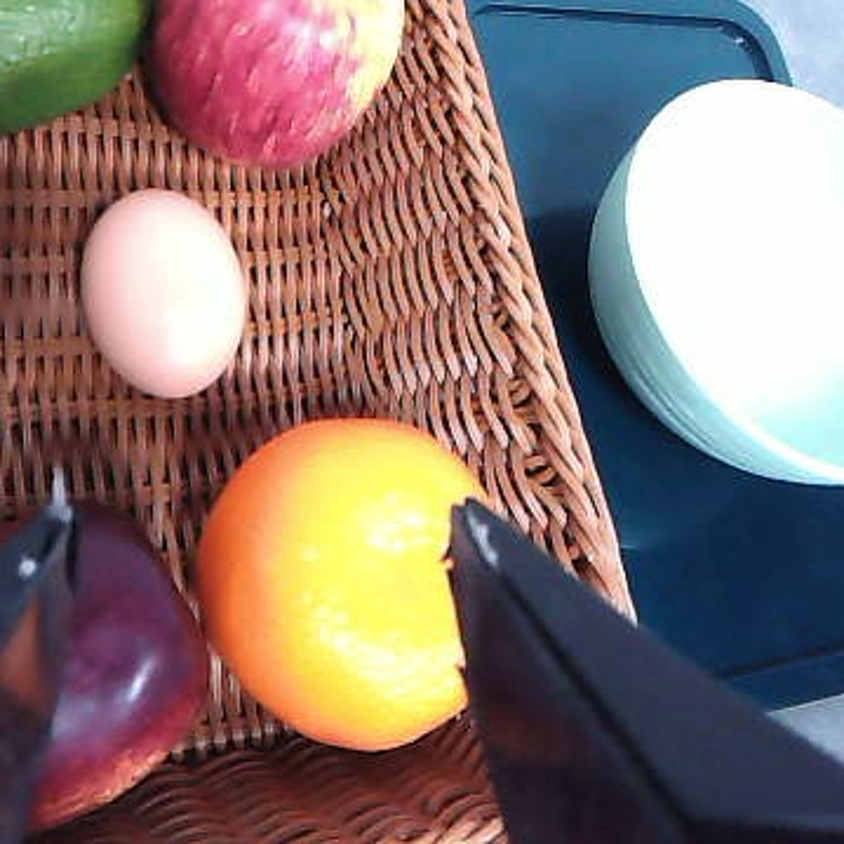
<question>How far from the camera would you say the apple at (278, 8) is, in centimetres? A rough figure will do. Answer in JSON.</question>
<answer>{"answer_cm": 28}</answer>
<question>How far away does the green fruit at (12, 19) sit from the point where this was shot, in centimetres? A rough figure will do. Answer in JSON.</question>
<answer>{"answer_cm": 28}</answer>
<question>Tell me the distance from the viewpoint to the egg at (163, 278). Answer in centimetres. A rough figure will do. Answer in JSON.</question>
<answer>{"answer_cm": 28}</answer>
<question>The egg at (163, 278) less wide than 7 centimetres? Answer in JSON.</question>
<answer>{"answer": true}</answer>
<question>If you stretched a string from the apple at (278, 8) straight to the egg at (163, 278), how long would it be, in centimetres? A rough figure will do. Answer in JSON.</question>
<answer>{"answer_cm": 8}</answer>
